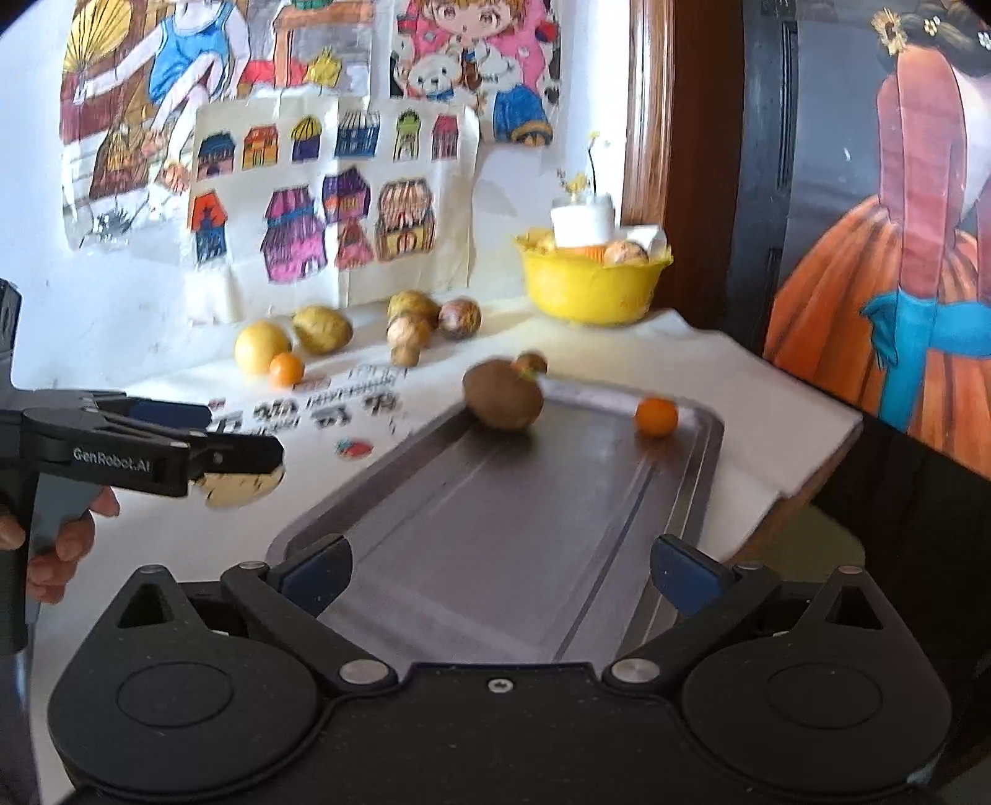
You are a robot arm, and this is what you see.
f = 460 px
Please determine how far apart the brown kiwi @ [503, 395] and the dark metal tray @ [496, 533] are. A rough figure will do.

Looks like 11 cm.

gripper aperture needed for the small orange @ [657, 417]? A rough figure will do.

About 4 cm, judging by the image.

Camera-to-dark metal tray @ [496, 533] range? A rough figure will do.

It's 26 cm away.

How far into the scene is the brown kiwi @ [503, 395], counting from the camera? A rough figure will do.

34 cm.

